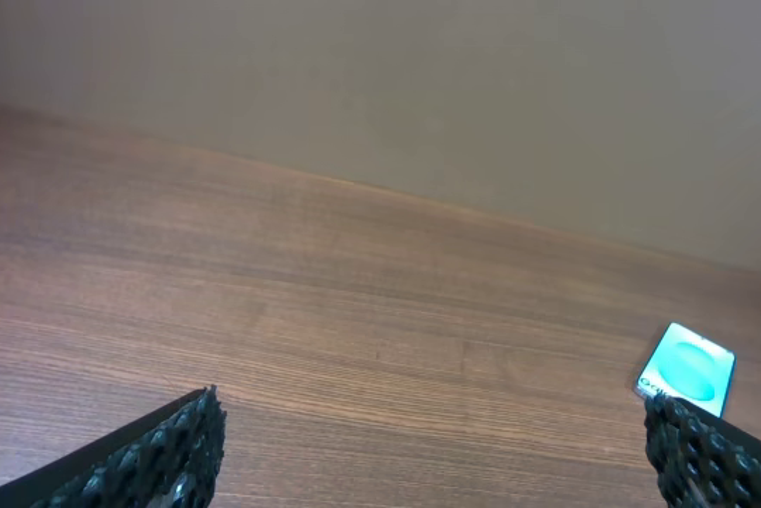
<question>how far to the phone located at 689,367 from the fingertips
In metres, please. Reply in plain English.</question>
<answer>0.419 m, roughly.</answer>
